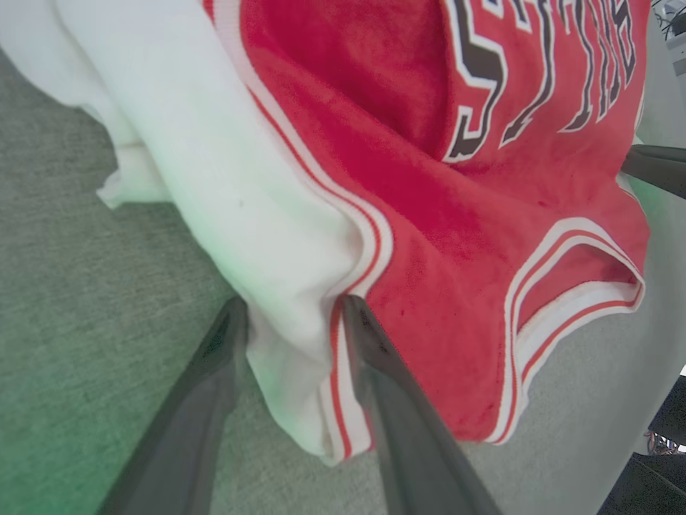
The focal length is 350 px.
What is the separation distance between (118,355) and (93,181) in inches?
1.79

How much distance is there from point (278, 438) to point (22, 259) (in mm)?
86

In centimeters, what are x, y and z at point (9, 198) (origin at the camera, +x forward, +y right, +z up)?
(7.2, -7.8, 1.4)

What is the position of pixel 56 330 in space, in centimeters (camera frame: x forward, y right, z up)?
(7.4, -6.8, -1.7)

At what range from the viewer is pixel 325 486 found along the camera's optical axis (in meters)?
0.12

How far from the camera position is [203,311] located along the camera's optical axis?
96 millimetres

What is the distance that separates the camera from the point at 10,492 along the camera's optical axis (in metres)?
0.07

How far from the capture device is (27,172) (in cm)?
7.5

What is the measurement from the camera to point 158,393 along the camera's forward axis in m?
0.09

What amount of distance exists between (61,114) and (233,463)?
0.350 feet

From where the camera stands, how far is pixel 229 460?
0.314ft

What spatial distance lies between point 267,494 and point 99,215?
0.10 metres

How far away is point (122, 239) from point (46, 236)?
0.056ft

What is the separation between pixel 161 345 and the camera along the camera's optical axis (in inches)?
3.48

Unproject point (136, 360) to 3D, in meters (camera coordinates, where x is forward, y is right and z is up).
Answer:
(0.084, -0.054, -0.027)

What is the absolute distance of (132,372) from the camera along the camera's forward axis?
0.08 meters

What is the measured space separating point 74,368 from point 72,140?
58 mm

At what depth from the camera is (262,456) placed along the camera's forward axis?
4.02 inches
